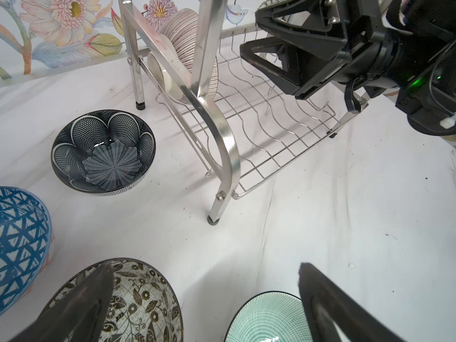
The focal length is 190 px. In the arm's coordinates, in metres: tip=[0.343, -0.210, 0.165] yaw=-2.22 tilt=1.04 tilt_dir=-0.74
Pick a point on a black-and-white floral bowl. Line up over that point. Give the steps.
Black-and-white floral bowl: pixel (143, 298)
Going straight down, the gripper lands at: (185, 288)
Error right in the picture ~ -0.045 m
Error up in the picture ~ -0.008 m
Picture right, in the arm's axes = (cos(yaw), sin(yaw)) = (cos(-2.22), sin(-2.22)) = (-0.605, -0.797)
Picture up, in the arm's axes = (-sin(yaw), cos(yaw)) = (0.797, -0.605)
Move = error right * picture right + error up * picture up = -0.045 * (-0.605, -0.797) + (-0.008) * (0.797, -0.605) = (0.021, 0.041) m
Target = tip + move = (0.343, -0.210) + (0.021, 0.041) = (0.364, -0.169) m
Length of the move = sqrt(0.021**2 + 0.041**2) = 0.046 m
Lined up before the move (within 0.02 m)? 0.046 >= 0.02, so no
